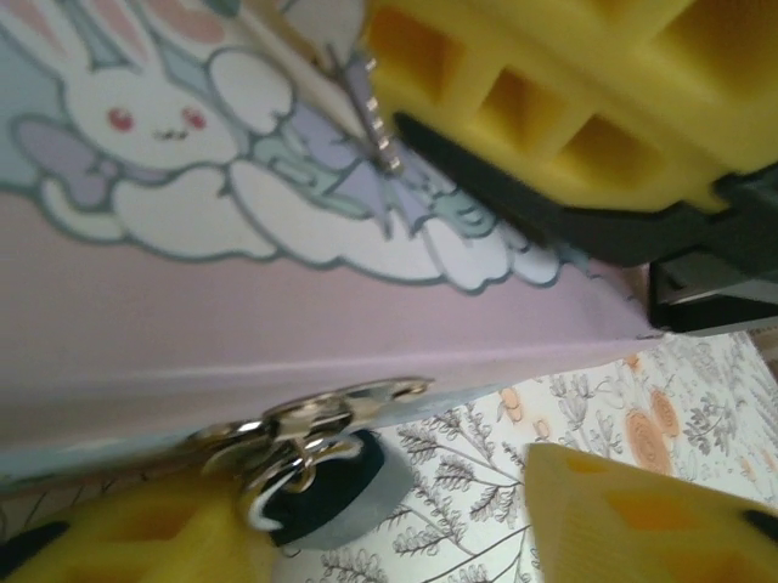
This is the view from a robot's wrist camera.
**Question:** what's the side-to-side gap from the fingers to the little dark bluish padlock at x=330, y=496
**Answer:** left: 1.3 cm

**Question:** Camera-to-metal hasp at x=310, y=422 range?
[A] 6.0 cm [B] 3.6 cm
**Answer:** A

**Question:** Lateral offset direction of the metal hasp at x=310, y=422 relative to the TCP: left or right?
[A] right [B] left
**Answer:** B

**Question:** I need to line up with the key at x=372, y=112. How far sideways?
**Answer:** left: 0.4 cm

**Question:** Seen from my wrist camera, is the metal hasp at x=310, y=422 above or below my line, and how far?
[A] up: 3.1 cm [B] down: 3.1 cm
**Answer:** A

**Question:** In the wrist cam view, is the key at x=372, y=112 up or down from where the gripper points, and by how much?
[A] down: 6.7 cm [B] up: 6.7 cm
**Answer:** B

